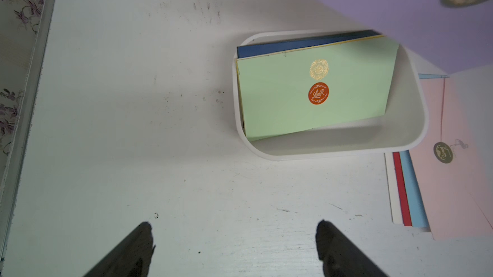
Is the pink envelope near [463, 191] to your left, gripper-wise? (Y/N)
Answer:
N
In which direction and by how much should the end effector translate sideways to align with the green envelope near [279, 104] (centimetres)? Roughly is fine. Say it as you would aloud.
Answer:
right five centimetres
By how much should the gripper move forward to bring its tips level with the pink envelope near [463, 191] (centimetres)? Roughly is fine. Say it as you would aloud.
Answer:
fourteen centimetres
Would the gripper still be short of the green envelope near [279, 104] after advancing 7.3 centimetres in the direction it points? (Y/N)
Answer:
Y
